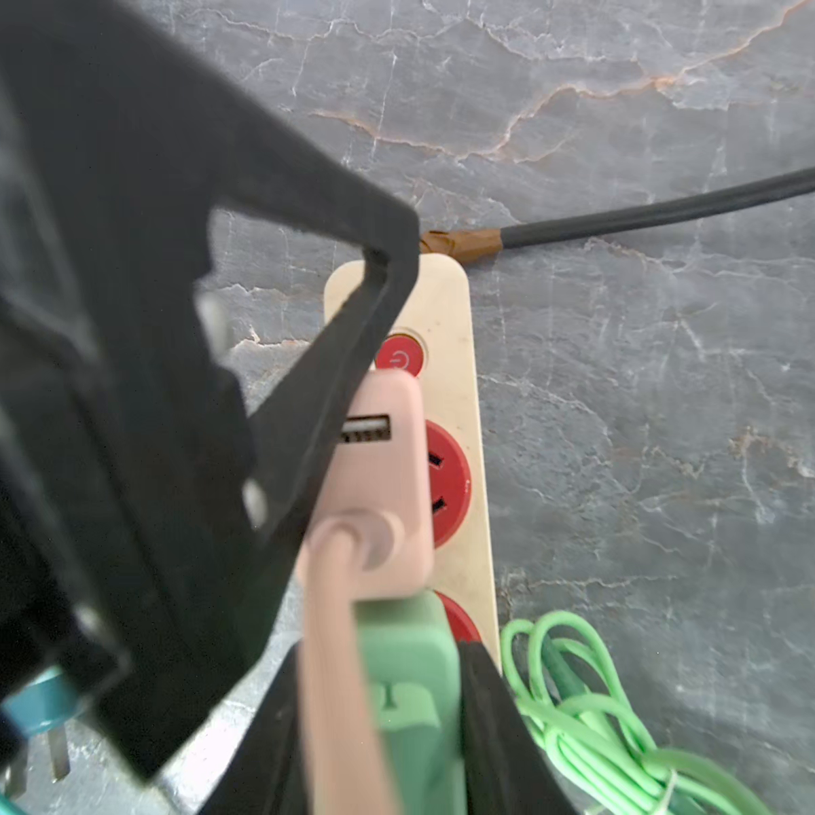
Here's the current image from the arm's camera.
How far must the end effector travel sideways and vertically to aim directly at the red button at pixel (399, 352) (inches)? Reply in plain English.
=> Approximately 0.1 inches to the right and 1.6 inches up.
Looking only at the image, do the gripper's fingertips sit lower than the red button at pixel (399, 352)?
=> Yes.
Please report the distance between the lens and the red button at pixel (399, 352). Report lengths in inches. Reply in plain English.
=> Roughly 5.4 inches from the viewpoint.
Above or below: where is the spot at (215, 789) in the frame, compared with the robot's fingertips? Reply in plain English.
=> In the frame, the spot at (215, 789) is below the robot's fingertips.
